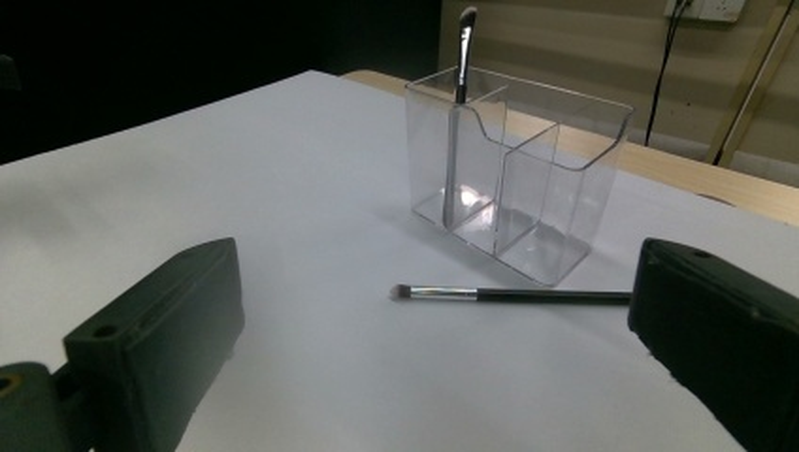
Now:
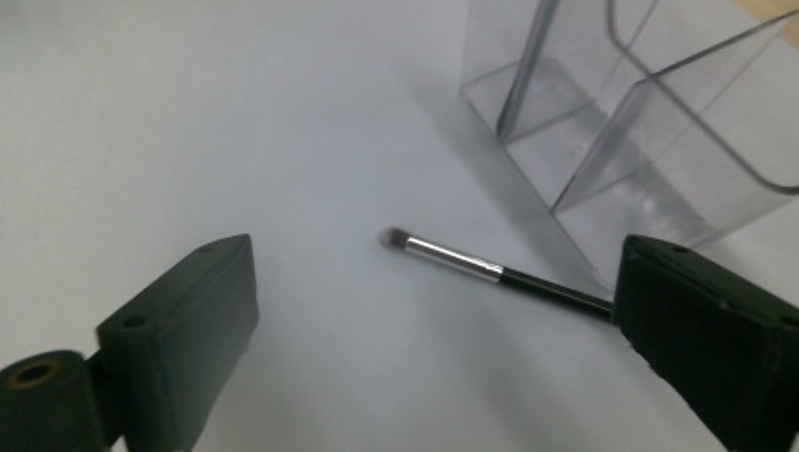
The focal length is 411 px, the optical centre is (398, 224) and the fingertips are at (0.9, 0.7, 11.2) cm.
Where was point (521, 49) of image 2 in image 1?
[444, 177]
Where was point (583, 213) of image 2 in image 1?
[512, 253]
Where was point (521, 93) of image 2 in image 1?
[452, 193]
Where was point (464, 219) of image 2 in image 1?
[441, 273]
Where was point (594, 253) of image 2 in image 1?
[528, 269]
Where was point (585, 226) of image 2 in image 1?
[516, 254]
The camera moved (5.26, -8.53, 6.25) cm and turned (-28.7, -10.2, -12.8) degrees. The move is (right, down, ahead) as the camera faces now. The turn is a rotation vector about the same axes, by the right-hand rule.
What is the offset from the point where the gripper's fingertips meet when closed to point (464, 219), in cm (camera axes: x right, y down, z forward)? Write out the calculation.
Same point in image 1: (441, 273)
Lens distortion: small
Without the rotation = (441, 273) rotated by (28.7, 10.2, 12.8) degrees = (535, 77)
Shift in y = 77 − 219 = -142 px
Pixels from centre = 77 − 224 = -147 px
Depth = (focal length × move down − pixels from centre × move ahead) / shift = (411 × (-8.53) − (-147) × 6.25) / (-142) = (-3505.83 − (-918.75)) / (-142) = -2587.08 / (-142) = 18.2 cm
Right of the camera = (x − centre x) × depth / focal length = (464 − 398) × 18.2 / 411 = 2.9 cm
Down from the camera = (y − centre y) × depth / focal length = (219 − 224) × 18.2 / 411 = -0.2 cm
From the fingertips = (right, down, depth) − fingertips = (2.9, -0.2, 18.2) − (0.9, 0.7, 11.2) = (2.0, -0.9, 7.0) cm
Is that point where the fingertips would close? no
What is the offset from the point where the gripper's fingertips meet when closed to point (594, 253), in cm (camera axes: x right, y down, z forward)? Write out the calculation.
Same point in image 1: (528, 269)
Lens distortion: small
Without the rotation = (528, 269) rotated by (28.7, 10.2, 12.8) degrees = (635, 93)
Shift in y = 93 − 253 = -160 px
Pixels from centre = 93 − 224 = -131 px
Depth = (focal length × move down − pixels from centre × move ahead) / shift = (411 × (-8.53) − (-131) × 6.25) / (-160) = (-3505.83 − (-818.75)) / (-160) = -2687.08 / (-160) = 16.8 cm
Right of the camera = (x − centre x) × depth / focal length = (594 − 398) × 16.8 / 411 = 8.0 cm
Down from the camera = (y − centre y) × depth / focal length = (253 − 224) × 16.8 / 411 = 1.2 cm
From the fingertips = (right, down, depth) − fingertips = (8.0, 1.2, 16.8) − (0.9, 0.7, 11.2) = (7.1, 0.5, 5.6) cm
Is that point where the fingertips would close? no
